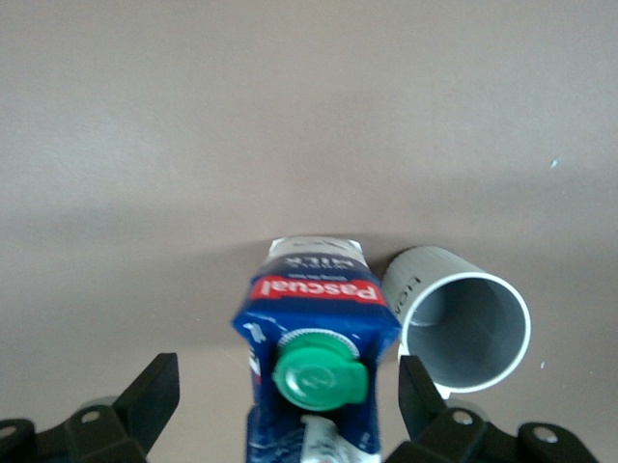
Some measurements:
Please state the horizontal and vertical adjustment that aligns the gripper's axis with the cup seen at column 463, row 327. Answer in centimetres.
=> right: 13.4 and down: 2.5
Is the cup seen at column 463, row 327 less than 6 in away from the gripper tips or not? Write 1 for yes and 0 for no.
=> 0
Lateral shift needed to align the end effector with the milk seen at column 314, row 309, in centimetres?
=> right: 1.1
